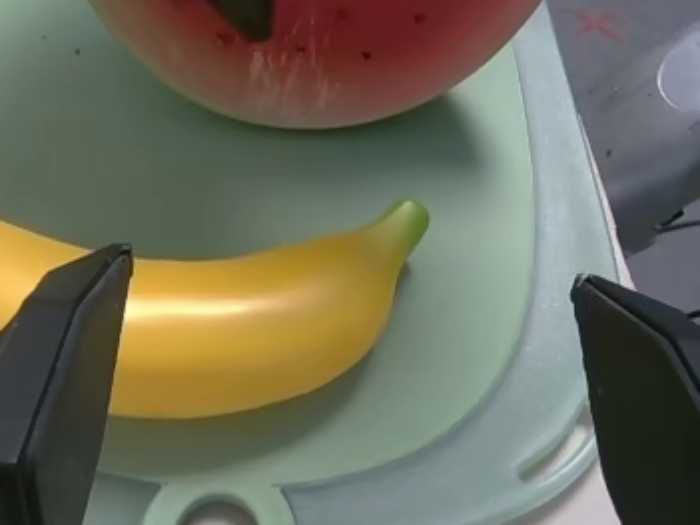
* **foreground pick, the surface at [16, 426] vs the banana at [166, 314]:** The surface at [16, 426].
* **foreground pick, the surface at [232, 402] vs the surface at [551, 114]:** The surface at [232, 402].
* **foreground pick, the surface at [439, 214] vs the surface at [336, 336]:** The surface at [336, 336].
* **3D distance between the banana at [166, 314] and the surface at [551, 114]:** 0.14 m.
